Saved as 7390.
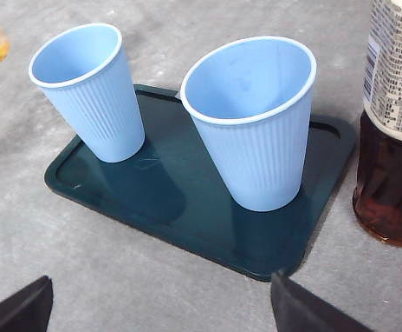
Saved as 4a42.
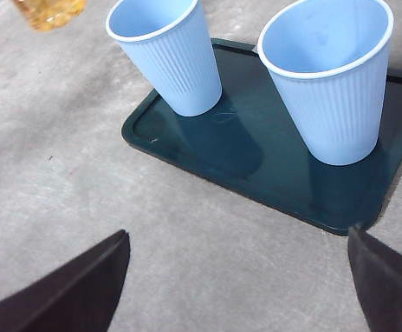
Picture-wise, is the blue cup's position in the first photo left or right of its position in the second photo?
left
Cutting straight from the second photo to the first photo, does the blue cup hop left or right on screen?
left
